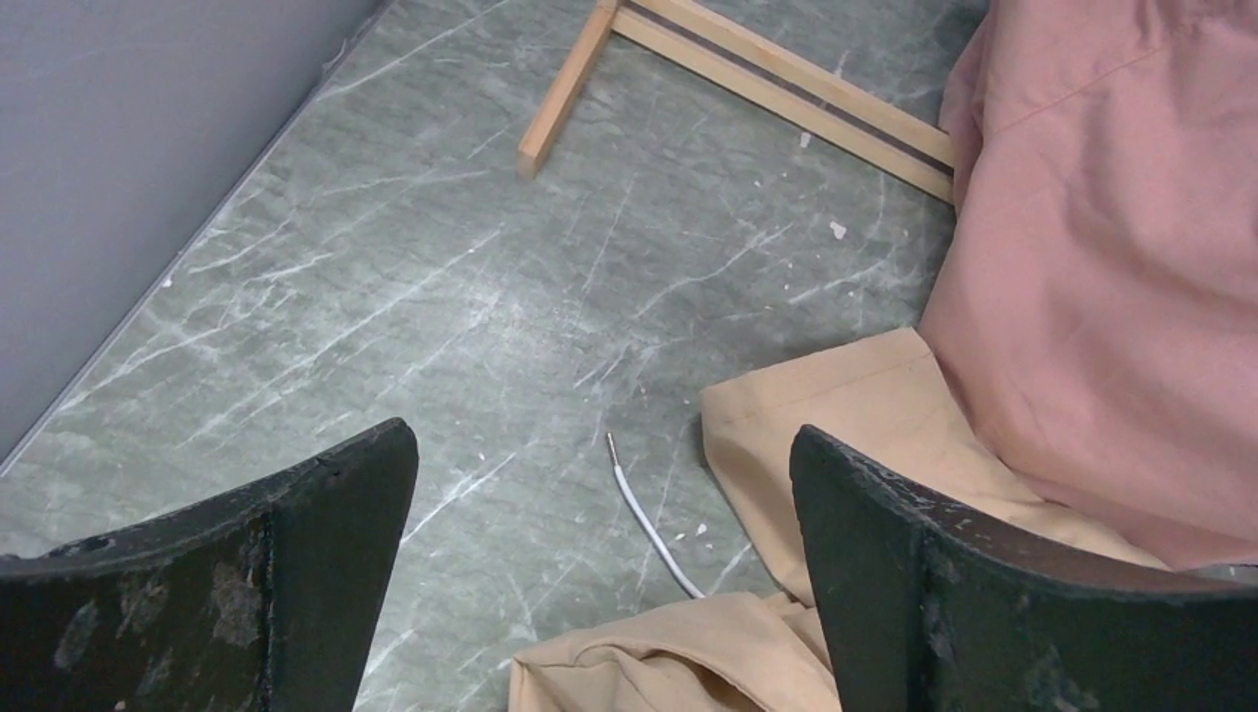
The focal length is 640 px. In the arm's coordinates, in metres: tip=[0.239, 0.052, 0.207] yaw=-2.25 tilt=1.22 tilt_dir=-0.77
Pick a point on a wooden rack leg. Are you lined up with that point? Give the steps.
Wooden rack leg: at (565, 88)
Where the gripper would land, going straight down: (523, 511)
Error right in the image ≈ 0.007 m
Error up in the image ≈ 0.250 m
Image right, in the arm's axes = (cos(yaw), sin(yaw)) = (cos(-2.25), sin(-2.25)) = (-0.628, -0.778)
Image up, in the arm's axes = (-sin(yaw), cos(yaw)) = (0.778, -0.628)
Move = error right * image right + error up * image up = 0.007 * (-0.628, -0.778) + 0.250 * (0.778, -0.628) = (0.190, -0.162) m
Target = tip + move = (0.239, 0.052) + (0.190, -0.162) = (0.429, -0.110) m
Length of the move = sqrt(0.190^2 + (-0.162)^2) = 0.250 m
Lined up (within 0.02 m)? 0.250 >= 0.02, so no
